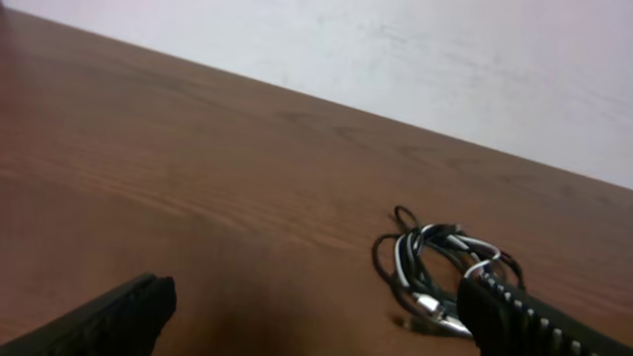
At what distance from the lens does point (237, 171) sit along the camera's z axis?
392mm

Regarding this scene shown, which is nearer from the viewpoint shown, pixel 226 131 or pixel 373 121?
pixel 226 131

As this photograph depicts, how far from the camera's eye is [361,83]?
0.586 meters

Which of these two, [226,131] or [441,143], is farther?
[441,143]

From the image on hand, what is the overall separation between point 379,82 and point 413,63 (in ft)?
0.218

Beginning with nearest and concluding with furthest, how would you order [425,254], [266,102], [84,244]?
[84,244] < [425,254] < [266,102]

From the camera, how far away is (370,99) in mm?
604

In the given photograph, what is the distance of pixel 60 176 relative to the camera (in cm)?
31.4

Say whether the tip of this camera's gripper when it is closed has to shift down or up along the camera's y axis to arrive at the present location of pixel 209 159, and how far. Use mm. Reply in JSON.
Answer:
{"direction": "up", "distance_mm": 57}

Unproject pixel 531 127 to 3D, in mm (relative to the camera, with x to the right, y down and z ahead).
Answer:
(413, -100, 618)

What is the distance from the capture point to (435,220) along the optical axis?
42.6cm

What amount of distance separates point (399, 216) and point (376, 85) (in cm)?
28.0

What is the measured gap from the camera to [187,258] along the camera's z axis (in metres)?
0.286

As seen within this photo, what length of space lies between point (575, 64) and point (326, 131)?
1.444ft

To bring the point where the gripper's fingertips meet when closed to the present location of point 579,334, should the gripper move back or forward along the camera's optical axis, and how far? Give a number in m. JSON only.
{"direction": "back", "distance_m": 0.034}

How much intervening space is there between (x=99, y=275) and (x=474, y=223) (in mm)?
435

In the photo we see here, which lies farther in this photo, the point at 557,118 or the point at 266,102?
the point at 557,118

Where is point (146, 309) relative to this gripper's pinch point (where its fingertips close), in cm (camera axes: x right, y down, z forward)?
(-4.1, -0.2, -1.7)

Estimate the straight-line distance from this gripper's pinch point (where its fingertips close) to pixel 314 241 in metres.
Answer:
0.248

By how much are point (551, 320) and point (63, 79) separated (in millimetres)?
566

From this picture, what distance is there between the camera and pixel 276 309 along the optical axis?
27.4 centimetres

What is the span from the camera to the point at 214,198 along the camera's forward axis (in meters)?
0.348

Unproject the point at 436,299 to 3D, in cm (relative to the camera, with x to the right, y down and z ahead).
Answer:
(11.2, 11.5, 30.5)

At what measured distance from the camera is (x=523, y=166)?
24.90 inches

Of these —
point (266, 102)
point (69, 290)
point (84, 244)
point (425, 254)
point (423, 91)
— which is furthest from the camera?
point (423, 91)

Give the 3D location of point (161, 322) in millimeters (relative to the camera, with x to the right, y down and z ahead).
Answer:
(-43, 40, 87)
